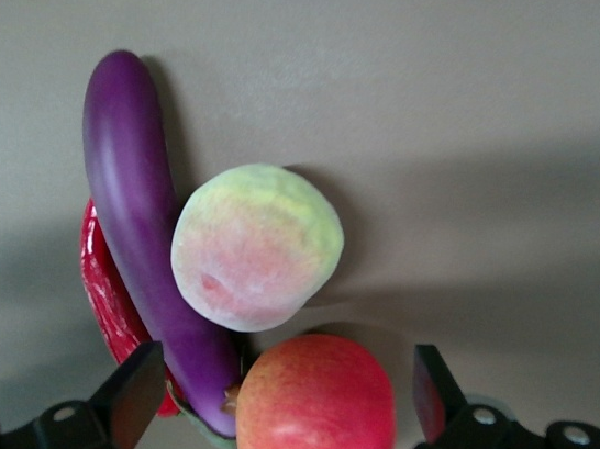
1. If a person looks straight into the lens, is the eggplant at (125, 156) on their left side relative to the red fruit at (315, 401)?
no
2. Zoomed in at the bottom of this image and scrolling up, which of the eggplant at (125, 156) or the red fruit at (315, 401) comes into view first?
the red fruit
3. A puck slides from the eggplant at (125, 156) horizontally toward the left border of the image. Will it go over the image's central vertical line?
no
